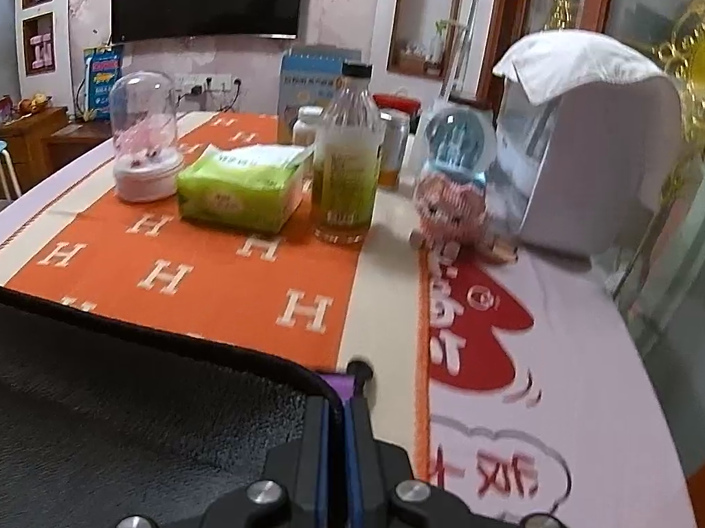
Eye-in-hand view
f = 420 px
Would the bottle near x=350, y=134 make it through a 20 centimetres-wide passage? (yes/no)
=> Yes.
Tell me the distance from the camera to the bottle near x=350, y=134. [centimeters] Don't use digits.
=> Forty-one centimetres.
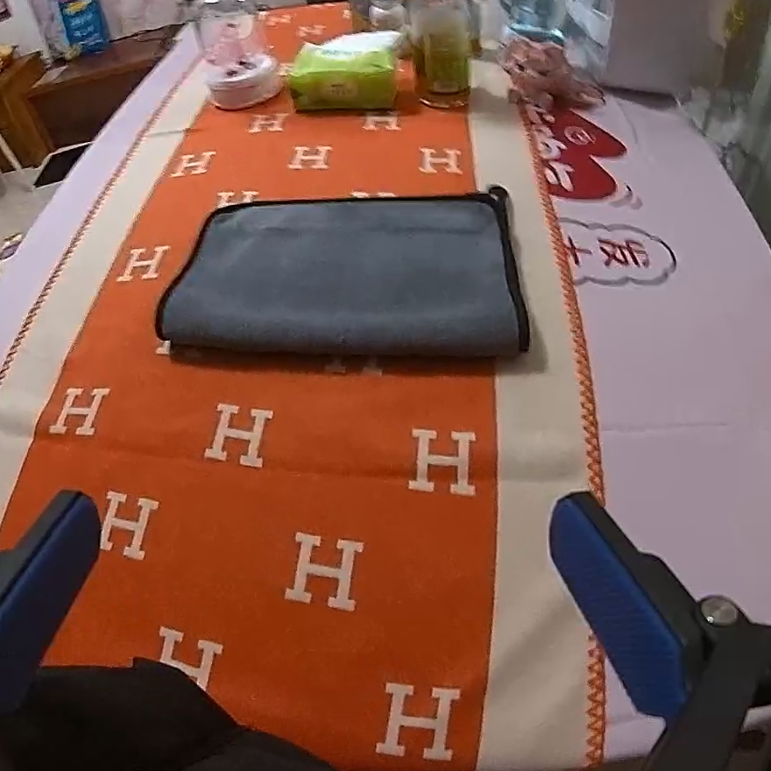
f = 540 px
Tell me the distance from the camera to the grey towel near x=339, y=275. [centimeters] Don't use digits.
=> Forty-six centimetres.
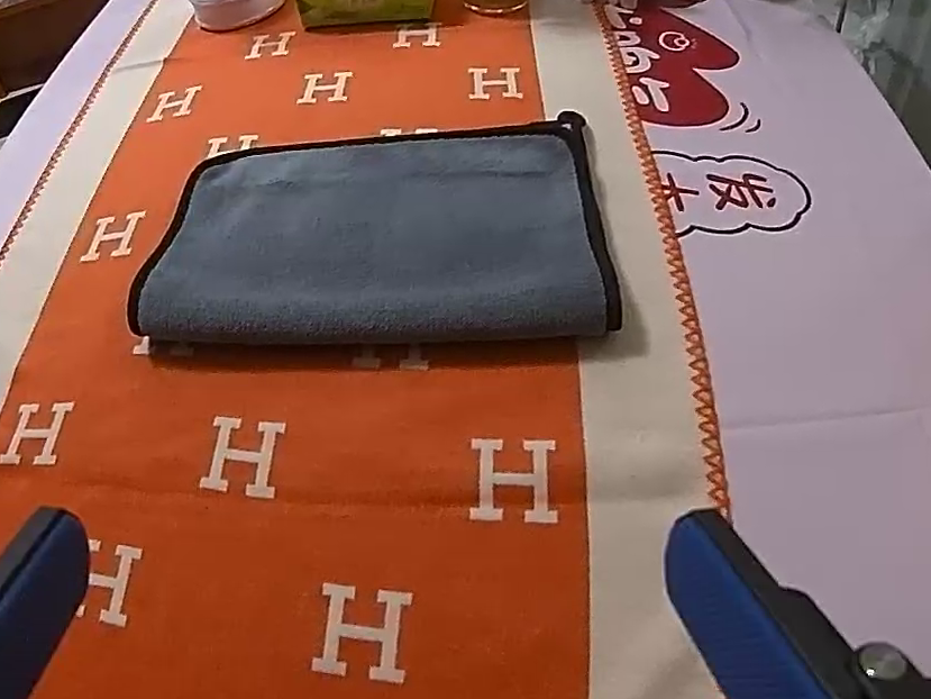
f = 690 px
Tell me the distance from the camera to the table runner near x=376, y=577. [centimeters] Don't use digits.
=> Thirty-two centimetres.
